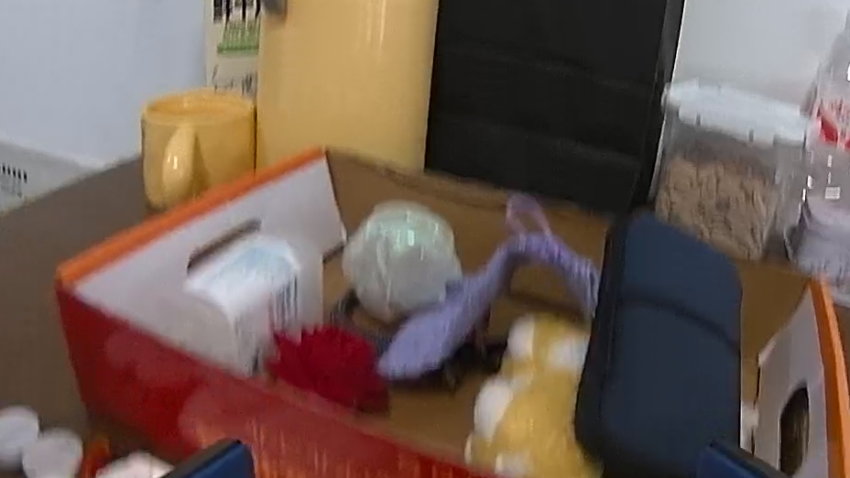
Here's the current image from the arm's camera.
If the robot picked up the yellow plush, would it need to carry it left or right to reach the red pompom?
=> left
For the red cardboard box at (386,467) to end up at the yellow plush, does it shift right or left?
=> right
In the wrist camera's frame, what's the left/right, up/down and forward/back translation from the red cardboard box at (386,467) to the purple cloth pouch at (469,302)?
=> right 26 mm, up 51 mm, forward 78 mm
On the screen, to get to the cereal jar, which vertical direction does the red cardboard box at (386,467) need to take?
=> up
